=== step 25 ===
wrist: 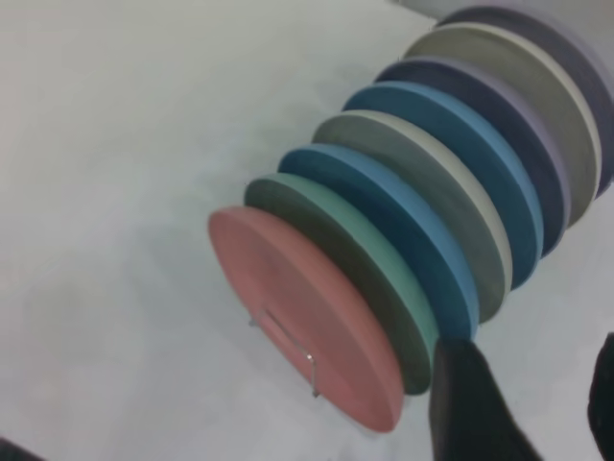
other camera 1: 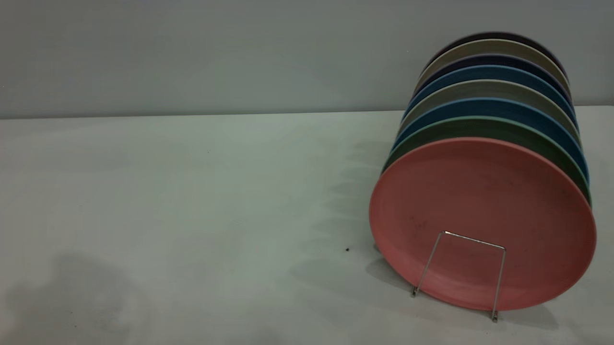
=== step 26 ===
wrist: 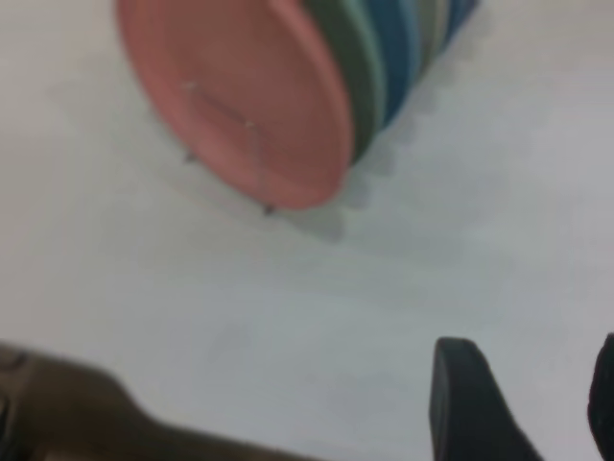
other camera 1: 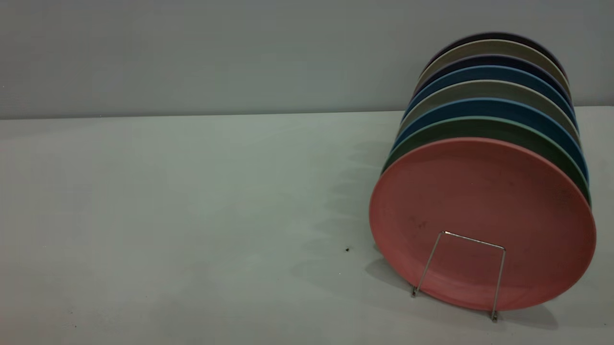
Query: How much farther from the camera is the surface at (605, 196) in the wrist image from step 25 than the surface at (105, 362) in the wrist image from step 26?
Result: 7.2 in
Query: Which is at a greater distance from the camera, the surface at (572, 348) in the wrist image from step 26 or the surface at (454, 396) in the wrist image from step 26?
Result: the surface at (572, 348) in the wrist image from step 26
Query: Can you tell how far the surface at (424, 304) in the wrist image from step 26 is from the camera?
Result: approximately 17.4 in
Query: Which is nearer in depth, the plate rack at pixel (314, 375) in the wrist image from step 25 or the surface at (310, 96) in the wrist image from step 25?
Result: the plate rack at pixel (314, 375) in the wrist image from step 25
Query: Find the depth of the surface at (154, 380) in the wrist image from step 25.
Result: approximately 20.2 in
